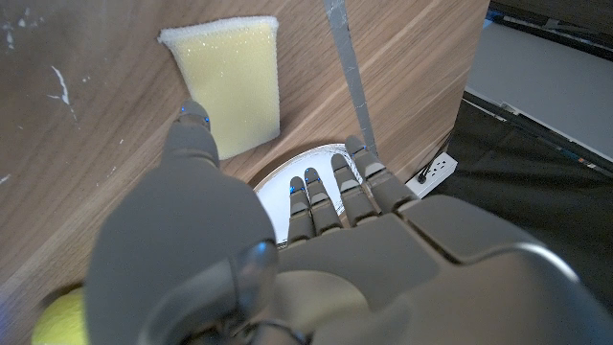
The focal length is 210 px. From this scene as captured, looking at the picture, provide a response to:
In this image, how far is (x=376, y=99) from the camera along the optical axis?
31.3cm

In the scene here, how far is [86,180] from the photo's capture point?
0.180 m

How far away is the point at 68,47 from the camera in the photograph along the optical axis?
12.8 centimetres

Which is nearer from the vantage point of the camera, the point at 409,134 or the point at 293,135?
the point at 293,135

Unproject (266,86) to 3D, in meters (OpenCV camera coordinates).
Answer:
(-0.031, -0.075, 0.190)

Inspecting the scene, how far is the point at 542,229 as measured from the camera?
1.681 ft

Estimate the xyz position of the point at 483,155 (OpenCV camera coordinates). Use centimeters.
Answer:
(52.4, -5.9, 61.6)

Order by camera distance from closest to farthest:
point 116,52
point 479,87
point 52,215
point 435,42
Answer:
1. point 116,52
2. point 52,215
3. point 435,42
4. point 479,87

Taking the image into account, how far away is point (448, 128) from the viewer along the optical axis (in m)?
0.530

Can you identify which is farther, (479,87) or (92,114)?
(479,87)

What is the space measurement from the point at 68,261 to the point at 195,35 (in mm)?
249

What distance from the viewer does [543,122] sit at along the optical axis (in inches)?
48.57

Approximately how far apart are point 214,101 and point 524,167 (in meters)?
0.765

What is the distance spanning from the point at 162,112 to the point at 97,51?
50 mm

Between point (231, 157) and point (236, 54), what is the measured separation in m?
0.107

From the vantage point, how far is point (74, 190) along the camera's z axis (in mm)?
180

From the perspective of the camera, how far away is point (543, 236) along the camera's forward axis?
1.667 feet

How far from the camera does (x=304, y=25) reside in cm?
19.1

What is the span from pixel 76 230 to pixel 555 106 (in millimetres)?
2014

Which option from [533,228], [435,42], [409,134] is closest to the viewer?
[435,42]

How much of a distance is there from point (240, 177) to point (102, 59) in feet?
0.524

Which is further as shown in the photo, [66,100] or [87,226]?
[87,226]

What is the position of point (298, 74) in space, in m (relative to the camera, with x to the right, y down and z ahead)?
(-0.004, -0.098, 0.219)
